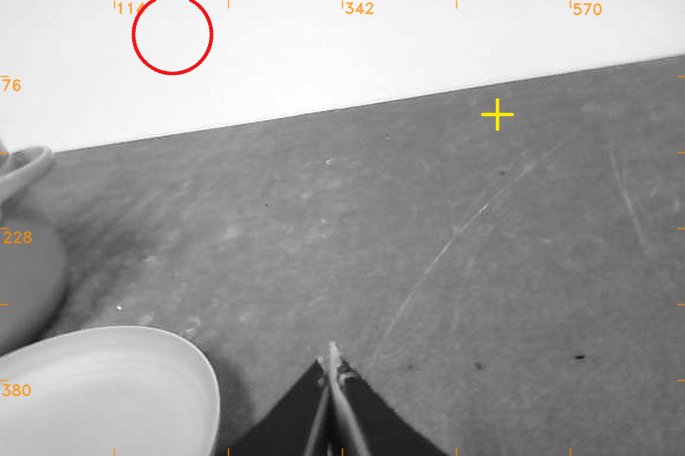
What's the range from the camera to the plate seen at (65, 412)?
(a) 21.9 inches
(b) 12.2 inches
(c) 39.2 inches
(b)
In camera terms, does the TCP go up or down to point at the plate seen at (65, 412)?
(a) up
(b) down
(b)
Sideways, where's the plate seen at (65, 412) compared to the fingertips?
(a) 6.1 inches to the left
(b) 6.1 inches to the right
(a)
